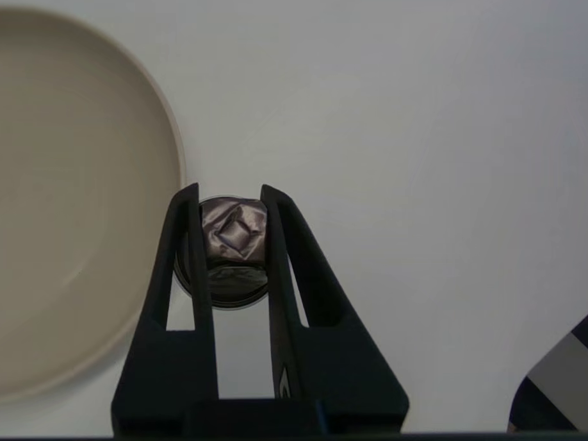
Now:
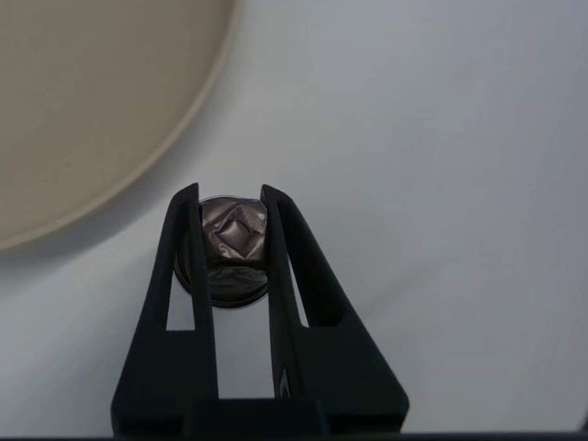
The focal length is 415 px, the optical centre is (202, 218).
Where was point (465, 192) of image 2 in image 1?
[376, 291]
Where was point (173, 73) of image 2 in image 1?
[149, 238]
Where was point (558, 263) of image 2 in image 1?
[457, 337]
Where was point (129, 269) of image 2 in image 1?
hidden
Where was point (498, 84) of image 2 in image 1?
[389, 207]
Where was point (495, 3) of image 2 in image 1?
[377, 147]
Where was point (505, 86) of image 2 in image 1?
[394, 207]
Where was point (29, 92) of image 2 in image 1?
[53, 264]
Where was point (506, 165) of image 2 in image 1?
[405, 266]
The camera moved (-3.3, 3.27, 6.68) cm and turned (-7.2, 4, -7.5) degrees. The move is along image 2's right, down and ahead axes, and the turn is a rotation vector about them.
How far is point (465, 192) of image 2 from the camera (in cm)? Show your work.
In image 1: (376, 291)
Lens distortion: small
Without the rotation = (376, 291) rotated by (7.2, -4, 7.5) degrees = (333, 256)
Disparity in x = 333 - 465 = -132 px
Pixels from centre = 333 - 202 = 131 px
Depth = (focal length * move right - pixels from centre * move ahead) / disparity = (415 * (-3.3) - 131 * 6.68) / (-132) = (-1369.5 - 875.08) / (-132) = -2244.58 / (-132) = 17.0 cm
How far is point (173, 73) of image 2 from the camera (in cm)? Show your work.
In image 1: (149, 238)
Lens distortion: small
Without the rotation = (149, 238) rotated by (7.2, -4, 7.5) degrees = (120, 177)
Disparity in y = 177 - 73 = 104 px
Pixels from centre = 177 - 218 = -41 px
Depth = (focal length * move down - pixels from centre * move ahead) / disparity = (415 * 3.27 - (-41) * 6.68) / 104 = (1357.05 - (-273.88)) / 104 = 1630.93 / 104 = 15.7 cm
